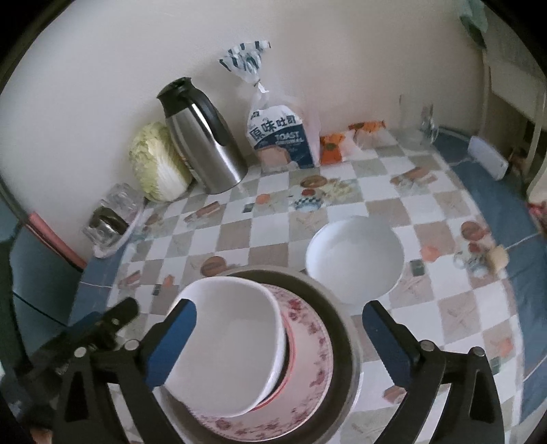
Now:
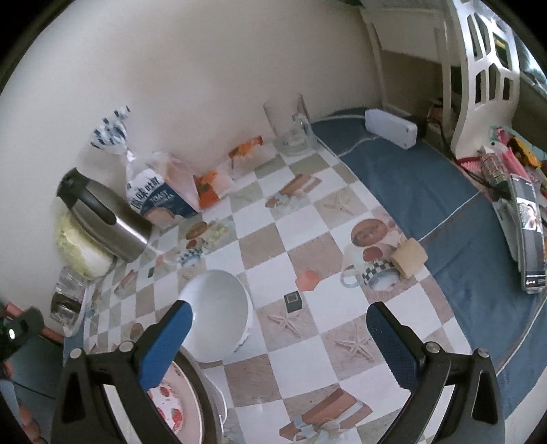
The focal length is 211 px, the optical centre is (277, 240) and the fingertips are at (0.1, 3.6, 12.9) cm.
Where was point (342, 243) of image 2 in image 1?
[455, 233]
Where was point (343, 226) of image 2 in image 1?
[455, 220]
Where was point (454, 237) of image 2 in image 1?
[522, 257]
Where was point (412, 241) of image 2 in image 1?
[500, 248]
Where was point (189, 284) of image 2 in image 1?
[331, 223]
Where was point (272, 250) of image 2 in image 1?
[399, 220]
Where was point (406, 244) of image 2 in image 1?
[496, 248]
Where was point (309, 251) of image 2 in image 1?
[430, 230]
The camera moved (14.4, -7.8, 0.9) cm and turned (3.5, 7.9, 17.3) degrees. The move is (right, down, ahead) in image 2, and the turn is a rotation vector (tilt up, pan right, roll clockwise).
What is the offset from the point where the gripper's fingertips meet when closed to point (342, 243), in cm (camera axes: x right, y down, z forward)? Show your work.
In image 1: (455, 233)
Lens distortion: too large to triangulate
Depth by eye ~ 27.4 cm
Right of the camera ~ 8.8 cm
Down from the camera ~ 0.4 cm
From the fingertips = (right, down, depth) - fingertips = (8.8, 0.4, 27.4) - (0.1, 3.6, 12.9) = (8.7, -3.2, 14.5) cm
Between the fingers? no
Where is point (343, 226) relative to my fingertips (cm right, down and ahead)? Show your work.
In image 1: (455, 220)
Lens distortion: too large to triangulate
Depth by eye ~ 28.7 cm
Right of the camera ~ 9.3 cm
Down from the camera ~ -2.0 cm
From the fingertips = (right, down, depth) - fingertips = (9.3, -2.0, 28.7) - (0.1, 3.6, 12.9) = (9.2, -5.6, 15.8) cm
Between the fingers? no
